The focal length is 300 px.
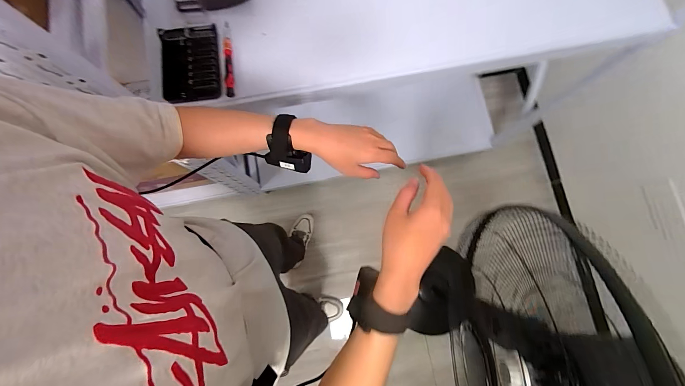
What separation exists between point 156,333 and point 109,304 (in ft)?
0.137

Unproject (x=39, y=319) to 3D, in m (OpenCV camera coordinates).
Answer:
(-0.182, 0.076, 0.178)

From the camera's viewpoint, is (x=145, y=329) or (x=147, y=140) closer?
(x=145, y=329)

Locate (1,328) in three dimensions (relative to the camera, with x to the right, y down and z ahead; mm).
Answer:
(-188, 74, 163)

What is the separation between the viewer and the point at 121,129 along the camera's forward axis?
337mm

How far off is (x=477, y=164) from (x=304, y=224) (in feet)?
3.208

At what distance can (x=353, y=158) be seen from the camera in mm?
446

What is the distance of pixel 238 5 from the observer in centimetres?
63.3

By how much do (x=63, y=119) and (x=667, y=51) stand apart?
141.8 centimetres

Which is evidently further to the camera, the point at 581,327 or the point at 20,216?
the point at 581,327

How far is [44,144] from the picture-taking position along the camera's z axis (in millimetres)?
256

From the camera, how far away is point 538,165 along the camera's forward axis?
148.5 centimetres

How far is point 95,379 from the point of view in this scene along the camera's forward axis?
7.43 inches

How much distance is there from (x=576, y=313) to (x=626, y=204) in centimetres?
102.1

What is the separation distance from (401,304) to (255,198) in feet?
4.047

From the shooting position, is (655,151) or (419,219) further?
(655,151)

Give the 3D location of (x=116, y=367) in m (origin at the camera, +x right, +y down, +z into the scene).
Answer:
(-0.154, 0.119, 0.202)

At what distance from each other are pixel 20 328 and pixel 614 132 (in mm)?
1541

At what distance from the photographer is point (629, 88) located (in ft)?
3.329

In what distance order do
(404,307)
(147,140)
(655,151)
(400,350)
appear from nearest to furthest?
(404,307) → (147,140) → (655,151) → (400,350)

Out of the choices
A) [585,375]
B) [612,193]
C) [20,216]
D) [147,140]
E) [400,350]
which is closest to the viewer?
[20,216]

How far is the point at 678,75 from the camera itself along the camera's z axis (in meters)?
0.912

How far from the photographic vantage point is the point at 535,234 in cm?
50.1
